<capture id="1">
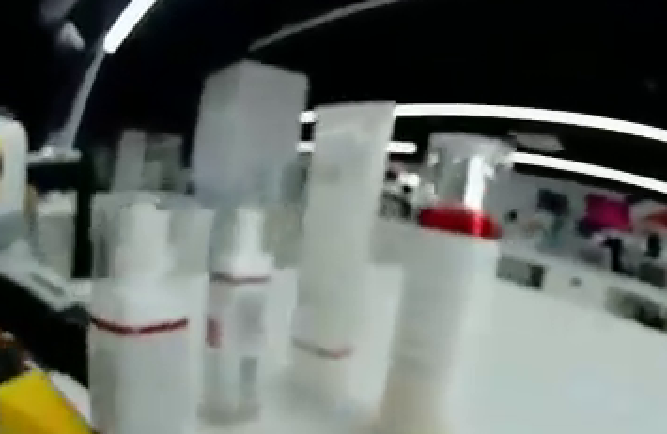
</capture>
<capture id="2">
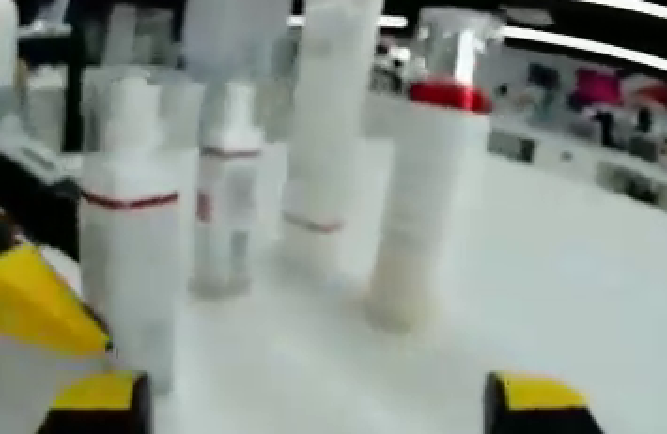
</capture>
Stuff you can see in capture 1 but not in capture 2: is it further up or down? Up.
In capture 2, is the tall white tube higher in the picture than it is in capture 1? Yes.
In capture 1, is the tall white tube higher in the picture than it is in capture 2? No.
